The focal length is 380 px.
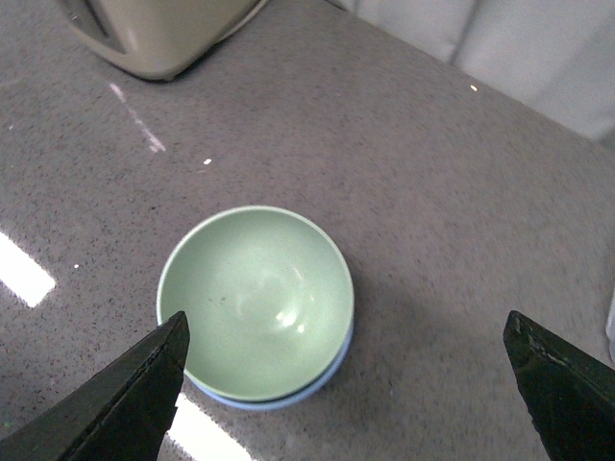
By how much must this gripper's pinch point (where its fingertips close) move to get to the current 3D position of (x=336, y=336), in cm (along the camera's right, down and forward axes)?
(1.3, 5.1, 17.8)

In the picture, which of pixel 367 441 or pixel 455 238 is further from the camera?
pixel 455 238

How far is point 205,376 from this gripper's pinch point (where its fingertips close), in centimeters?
19.9

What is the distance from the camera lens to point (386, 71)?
459 millimetres

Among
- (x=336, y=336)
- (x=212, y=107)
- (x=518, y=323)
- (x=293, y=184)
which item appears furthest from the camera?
(x=212, y=107)

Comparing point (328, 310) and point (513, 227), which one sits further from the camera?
point (513, 227)

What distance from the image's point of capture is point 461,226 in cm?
37.7

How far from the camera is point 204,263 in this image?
29.6 cm

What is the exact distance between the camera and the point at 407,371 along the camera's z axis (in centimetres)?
32.0

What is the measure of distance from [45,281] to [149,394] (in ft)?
1.11

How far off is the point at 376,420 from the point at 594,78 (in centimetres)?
38.3

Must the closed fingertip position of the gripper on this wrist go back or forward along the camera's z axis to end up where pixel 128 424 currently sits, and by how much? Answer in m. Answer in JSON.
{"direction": "back", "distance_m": 0.028}

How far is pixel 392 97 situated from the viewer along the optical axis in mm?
443

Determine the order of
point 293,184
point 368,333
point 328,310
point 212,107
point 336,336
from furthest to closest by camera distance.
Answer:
point 212,107, point 293,184, point 368,333, point 328,310, point 336,336

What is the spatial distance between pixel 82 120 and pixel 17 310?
0.707 ft

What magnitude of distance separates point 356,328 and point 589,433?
26.5cm

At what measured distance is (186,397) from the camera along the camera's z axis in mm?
309

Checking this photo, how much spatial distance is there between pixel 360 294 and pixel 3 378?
0.31 metres

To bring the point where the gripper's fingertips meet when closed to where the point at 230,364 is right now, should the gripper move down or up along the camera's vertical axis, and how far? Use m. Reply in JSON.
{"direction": "down", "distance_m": 0.076}

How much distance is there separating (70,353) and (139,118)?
255mm

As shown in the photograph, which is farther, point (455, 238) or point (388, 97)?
point (388, 97)

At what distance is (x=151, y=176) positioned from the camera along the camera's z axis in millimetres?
396

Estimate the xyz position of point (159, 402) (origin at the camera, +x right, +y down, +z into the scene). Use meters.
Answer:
(-0.033, 0.037, 0.084)

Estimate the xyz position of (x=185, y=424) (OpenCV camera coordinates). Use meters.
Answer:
(-0.097, 0.151, 0.302)

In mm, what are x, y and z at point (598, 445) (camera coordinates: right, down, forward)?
(55, 40, 73)

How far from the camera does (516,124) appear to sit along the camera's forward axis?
1.409ft

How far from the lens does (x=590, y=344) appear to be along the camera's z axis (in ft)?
1.07
